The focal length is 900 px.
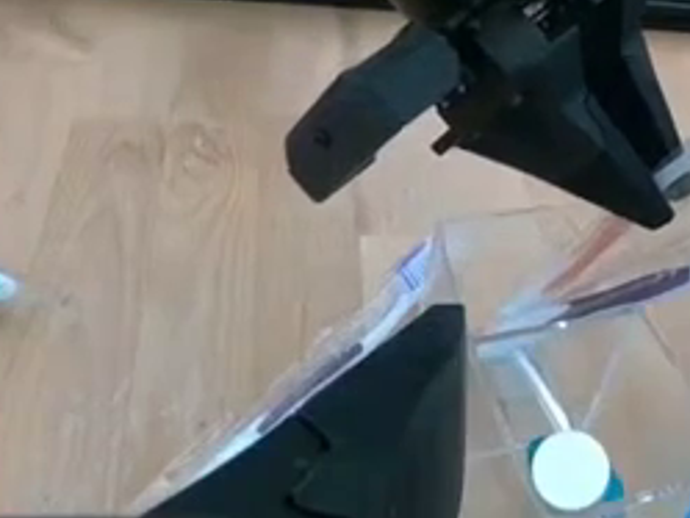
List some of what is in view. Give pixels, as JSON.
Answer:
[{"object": "container", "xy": [572, 416]}]

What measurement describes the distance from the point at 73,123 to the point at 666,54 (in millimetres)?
376

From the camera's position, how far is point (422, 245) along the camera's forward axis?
0.424 metres

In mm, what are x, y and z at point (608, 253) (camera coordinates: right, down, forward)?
(93, -2, 306)

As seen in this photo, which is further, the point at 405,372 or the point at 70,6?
the point at 70,6

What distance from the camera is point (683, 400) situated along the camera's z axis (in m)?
0.383

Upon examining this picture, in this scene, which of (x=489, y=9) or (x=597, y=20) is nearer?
(x=489, y=9)

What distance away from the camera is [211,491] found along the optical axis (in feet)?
0.215

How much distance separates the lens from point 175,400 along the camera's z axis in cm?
37.0

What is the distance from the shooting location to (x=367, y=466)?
6.7 centimetres

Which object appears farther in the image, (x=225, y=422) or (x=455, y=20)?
(x=225, y=422)

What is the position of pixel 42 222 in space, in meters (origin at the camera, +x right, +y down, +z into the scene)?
(-0.133, -0.017, 0.431)

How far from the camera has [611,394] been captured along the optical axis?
38.3 cm

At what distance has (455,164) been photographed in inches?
18.98

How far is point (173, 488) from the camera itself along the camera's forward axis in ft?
1.111

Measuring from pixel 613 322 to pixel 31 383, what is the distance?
0.248 meters

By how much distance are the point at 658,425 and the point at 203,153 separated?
25.9 centimetres

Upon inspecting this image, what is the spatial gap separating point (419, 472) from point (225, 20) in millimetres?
516
